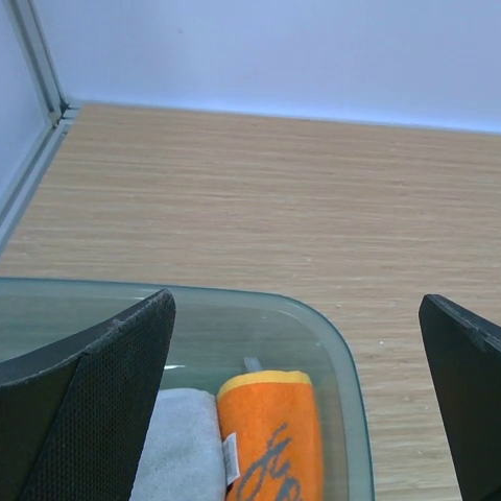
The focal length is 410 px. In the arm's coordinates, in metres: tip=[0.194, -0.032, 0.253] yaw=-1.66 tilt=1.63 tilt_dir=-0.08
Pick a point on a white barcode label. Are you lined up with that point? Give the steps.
White barcode label: pixel (230, 446)
Going straight down, the gripper lands at: (271, 459)
Gap right in the picture ≈ -0.029 m
Gap up in the picture ≈ 0.009 m
Picture right, in the arm's axes = (cos(yaw), sin(yaw)) = (cos(-1.66), sin(-1.66)) = (-0.089, -0.996)
Picture up, in the arm's axes = (-sin(yaw), cos(yaw)) = (0.996, -0.089)
Move = gap right × picture right + gap up × picture up = -0.029 × (-0.089, -0.996) + 0.009 × (0.996, -0.089) = (0.012, 0.028) m
New position = tip + move = (0.194, -0.032) + (0.012, 0.028) = (0.206, -0.004) m
Length of the move = √(0.012² + 0.028²) = 0.030 m
Lined up (within 0.02 m)? 0.030 ≥ 0.02, so no
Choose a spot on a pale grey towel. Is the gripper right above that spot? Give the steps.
Pale grey towel: pixel (181, 464)
Going straight down, the gripper lands at: (271, 459)
Gap right in the picture ≈ -0.060 m
Gap up in the picture ≈ -0.006 m
Picture right, in the arm's axes = (cos(yaw), sin(yaw)) = (cos(-1.66), sin(-1.66)) = (-0.089, -0.996)
Picture up, in the arm's axes = (-sin(yaw), cos(yaw)) = (0.996, -0.089)
Move = gap right × picture right + gap up × picture up = -0.060 × (-0.089, -0.996) + (-0.006) × (0.996, -0.089) = (-0.001, 0.060) m
New position = tip + move = (0.194, -0.032) + (-0.001, 0.060) = (0.193, 0.028) m
Length of the move = √((-0.001)² + 0.060²) = 0.060 m
Lined up (within 0.02 m)? 0.060 ≥ 0.02, so no
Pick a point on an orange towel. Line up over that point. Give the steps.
Orange towel: pixel (266, 407)
Going straight down, the gripper lands at: (271, 459)
Gap right in the picture ≈ -0.006 m
Gap up in the picture ≈ 0.035 m
Picture right, in the arm's axes = (cos(yaw), sin(yaw)) = (cos(-1.66), sin(-1.66)) = (-0.089, -0.996)
Picture up, in the arm's axes = (-sin(yaw), cos(yaw)) = (0.996, -0.089)
Move = gap right × picture right + gap up × picture up = -0.006 × (-0.089, -0.996) + 0.035 × (0.996, -0.089) = (0.035, 0.003) m
New position = tip + move = (0.194, -0.032) + (0.035, 0.003) = (0.229, -0.029) m
Length of the move = √(0.035² + 0.003²) = 0.035 m
Already lined up (within 0.02 m)? 0.035 ≥ 0.02, so no
